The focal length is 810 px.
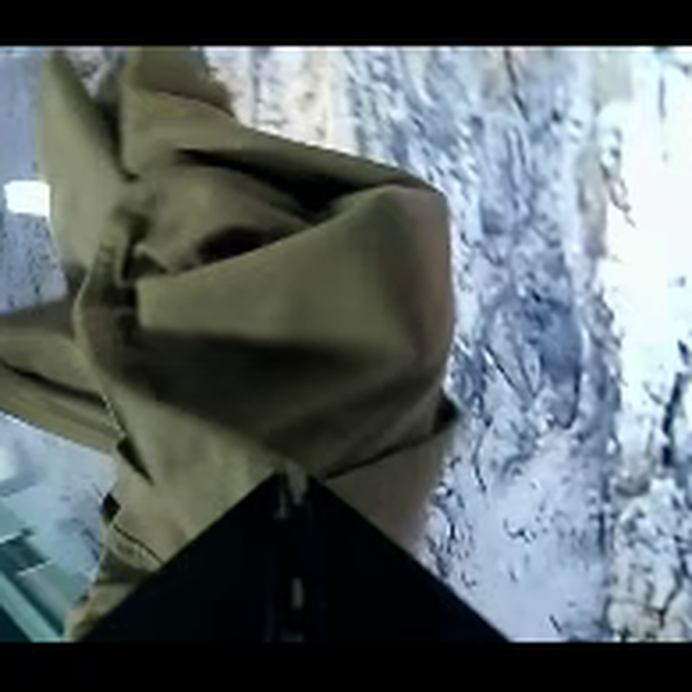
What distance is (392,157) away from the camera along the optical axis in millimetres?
259

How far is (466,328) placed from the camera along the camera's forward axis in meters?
0.255

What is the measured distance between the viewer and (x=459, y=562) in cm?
28.7

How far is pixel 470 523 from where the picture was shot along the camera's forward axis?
0.278 m

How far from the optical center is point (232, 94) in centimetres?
31.1

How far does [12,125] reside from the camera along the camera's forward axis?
1.599ft

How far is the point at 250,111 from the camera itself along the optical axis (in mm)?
306

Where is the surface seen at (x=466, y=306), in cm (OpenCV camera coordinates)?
(3.6, -1.2, 25.2)

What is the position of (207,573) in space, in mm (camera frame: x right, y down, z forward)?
(-20, 32, 113)

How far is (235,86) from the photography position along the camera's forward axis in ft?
1.014

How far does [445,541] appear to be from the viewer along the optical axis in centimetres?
29.0
